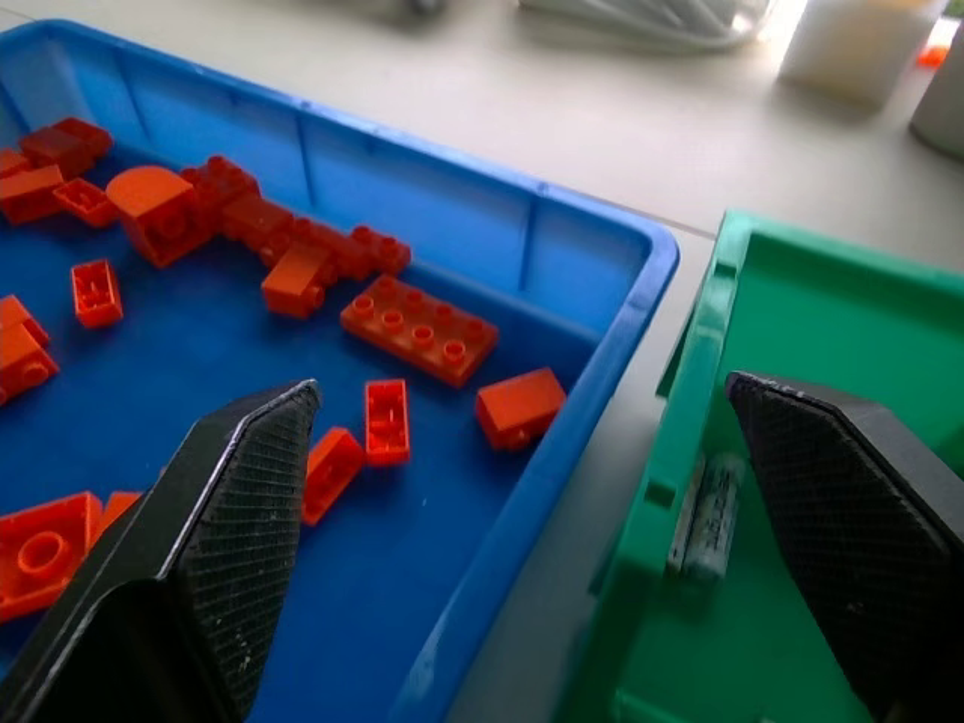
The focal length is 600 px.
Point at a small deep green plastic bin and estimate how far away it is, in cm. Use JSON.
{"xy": [794, 305], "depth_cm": 19.9}
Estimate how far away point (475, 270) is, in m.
0.27
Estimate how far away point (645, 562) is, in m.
0.13
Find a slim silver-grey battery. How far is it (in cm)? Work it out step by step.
Pixel: (717, 503)
Edges: (696, 512), (735, 520)
Size in the image = sqrt((735 - 696)**2 + (520 - 512)**2) = 40 px
Real size ~ 1.3 cm
Depth = focal length * real size / size in the image = 600 * 1.3 / 40 = 19.5 cm
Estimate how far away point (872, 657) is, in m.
0.07
